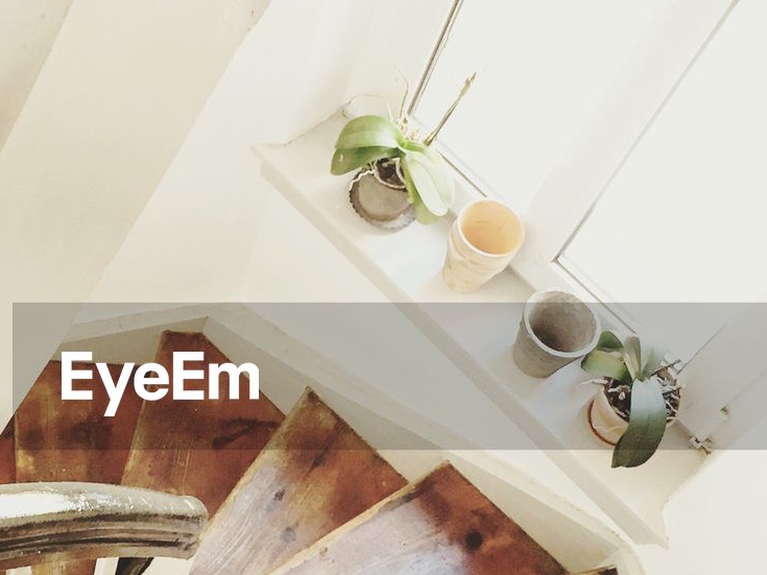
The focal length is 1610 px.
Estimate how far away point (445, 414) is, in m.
2.886
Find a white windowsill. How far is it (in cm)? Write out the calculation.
Pixel: (480, 336)
Edges: (260, 147), (665, 532)
Span in pixels = √((665 - 260)² + (532 - 147)²) = 559 px
Physical span ≈ 90.9 cm
Distance = focal length · physical span / span in pixels = 1610 · 90.9 / 559 = 261.8 cm
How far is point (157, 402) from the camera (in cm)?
314.4
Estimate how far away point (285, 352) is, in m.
3.088
